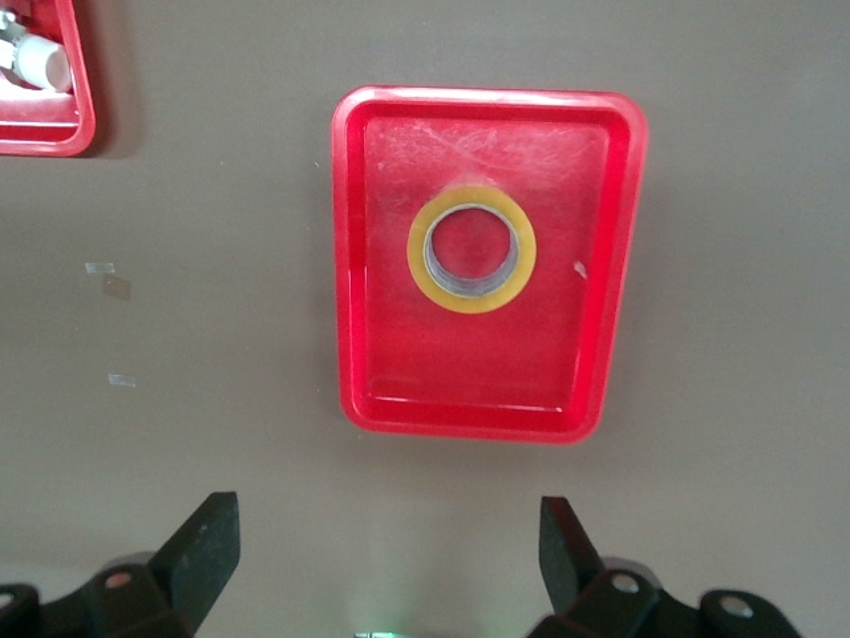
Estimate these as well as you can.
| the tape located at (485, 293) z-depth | 18 in |
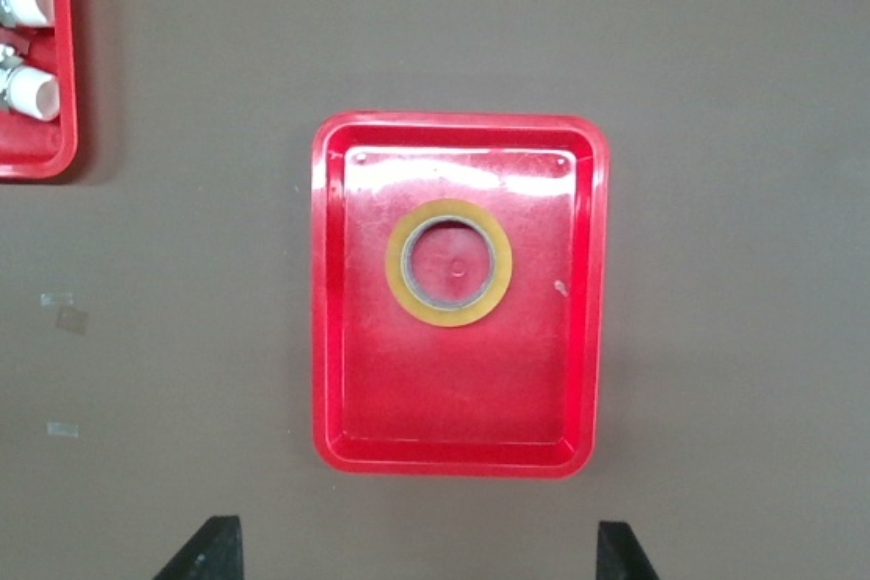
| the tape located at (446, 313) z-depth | 21 in |
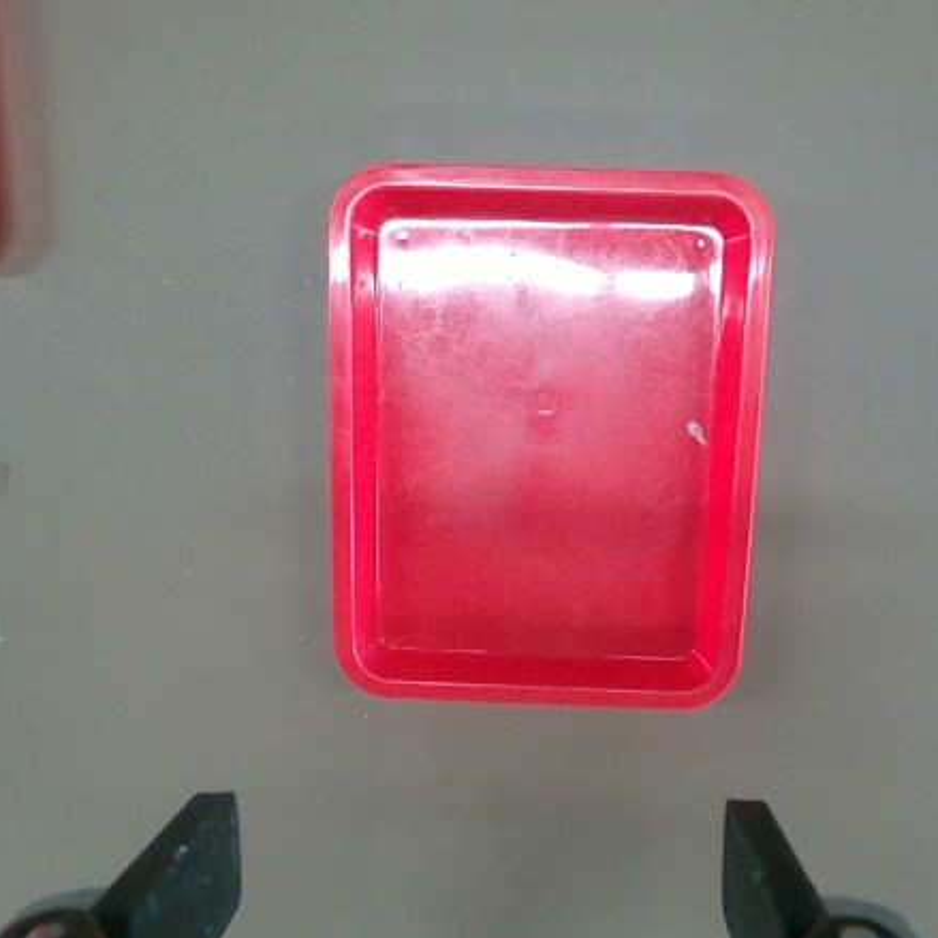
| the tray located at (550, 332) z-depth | 21 in |
